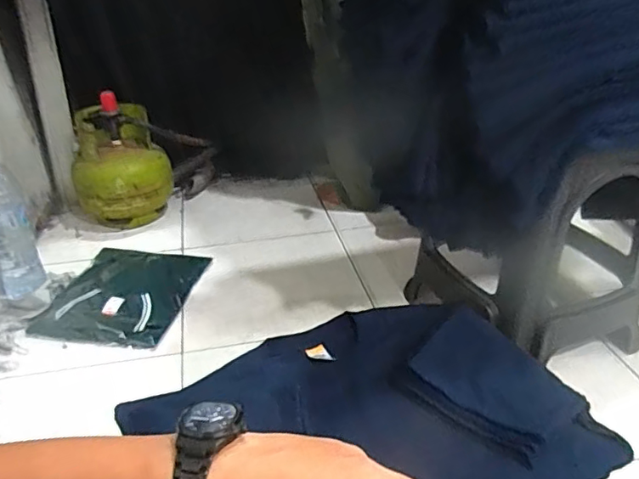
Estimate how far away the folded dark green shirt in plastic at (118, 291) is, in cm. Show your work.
Edge pixels: (26, 332), (211, 258)
Real size ~ 42.9 cm
Size in pixels = sqrt((211 - 26)**2 + (332 - 258)**2) = 199 px
Focal length ~ 550 px
Depth = focal length * real size / size in pixels = 550 * 42.9 / 199 = 118.6 cm
